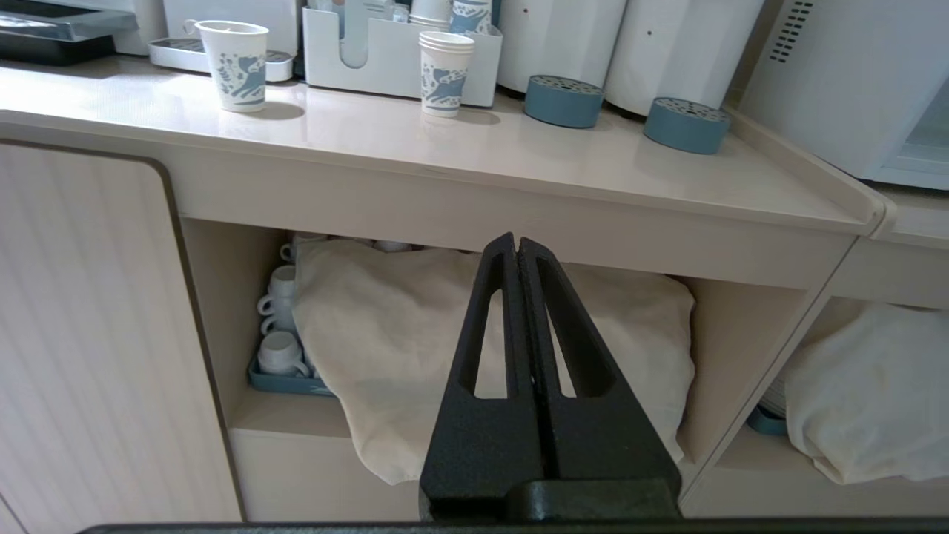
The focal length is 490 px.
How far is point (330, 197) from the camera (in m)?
0.551
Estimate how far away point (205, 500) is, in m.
0.859
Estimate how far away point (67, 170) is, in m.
0.517
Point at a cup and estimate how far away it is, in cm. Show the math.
Location: (282, 353)
Endpoints: (283, 375), (286, 332)
Apparent span = sqrt((286 - 283)^2 + (375 - 332)^2) = 43 px
Physical span: about 7.4 cm
Distance = focal length * physical span / apparent span = 490 * 7.4 / 43 = 84.3 cm
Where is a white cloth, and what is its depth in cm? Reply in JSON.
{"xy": [380, 306], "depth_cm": 81.4}
